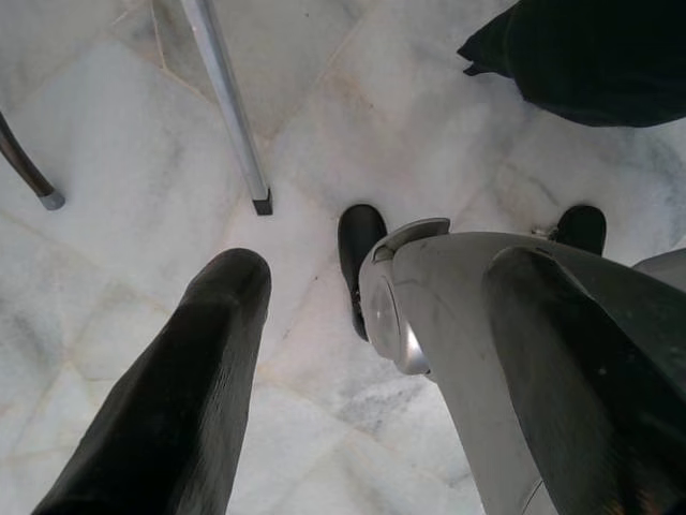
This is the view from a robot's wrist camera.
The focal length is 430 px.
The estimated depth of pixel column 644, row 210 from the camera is 61.3 centimeters.
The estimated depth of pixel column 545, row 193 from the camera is 60.7 centimeters.
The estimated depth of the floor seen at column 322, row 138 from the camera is 58.9 centimeters.
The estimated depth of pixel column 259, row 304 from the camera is 9.3 centimeters.
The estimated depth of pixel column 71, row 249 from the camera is 60.6 centimeters.
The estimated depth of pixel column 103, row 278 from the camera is 61.5 centimeters.
